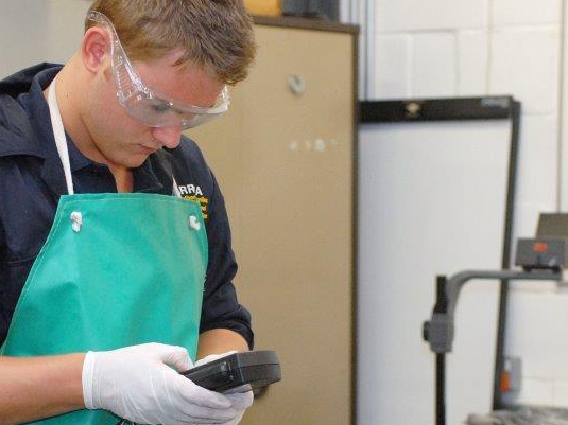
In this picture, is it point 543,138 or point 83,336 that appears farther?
point 543,138

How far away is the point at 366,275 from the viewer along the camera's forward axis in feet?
14.5

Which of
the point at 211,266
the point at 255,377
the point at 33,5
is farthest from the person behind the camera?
the point at 33,5

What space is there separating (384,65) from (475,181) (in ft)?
1.63

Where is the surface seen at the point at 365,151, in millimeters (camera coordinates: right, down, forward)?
(255, -192, 4414)

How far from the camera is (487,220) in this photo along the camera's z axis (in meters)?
4.17

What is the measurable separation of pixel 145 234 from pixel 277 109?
224 cm

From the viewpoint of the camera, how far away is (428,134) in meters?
4.28

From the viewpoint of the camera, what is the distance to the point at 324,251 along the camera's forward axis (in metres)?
4.05

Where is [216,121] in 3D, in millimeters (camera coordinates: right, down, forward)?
(-179, -240, 3713)

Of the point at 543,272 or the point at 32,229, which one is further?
the point at 543,272

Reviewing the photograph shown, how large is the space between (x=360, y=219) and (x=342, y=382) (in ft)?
1.95

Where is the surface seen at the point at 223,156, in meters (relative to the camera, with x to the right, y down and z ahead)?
(-0.16, -0.15, 3.78)

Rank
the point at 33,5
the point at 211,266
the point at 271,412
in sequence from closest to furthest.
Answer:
the point at 211,266 < the point at 33,5 < the point at 271,412

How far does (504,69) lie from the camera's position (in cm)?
415

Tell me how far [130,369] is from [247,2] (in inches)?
96.8

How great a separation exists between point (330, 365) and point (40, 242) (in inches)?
97.6

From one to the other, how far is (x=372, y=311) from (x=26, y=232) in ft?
9.36

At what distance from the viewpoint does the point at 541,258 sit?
346 cm

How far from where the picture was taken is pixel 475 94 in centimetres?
422

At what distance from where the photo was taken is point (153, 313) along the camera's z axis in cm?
172

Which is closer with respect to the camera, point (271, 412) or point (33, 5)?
point (33, 5)

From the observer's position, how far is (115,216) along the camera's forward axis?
168cm
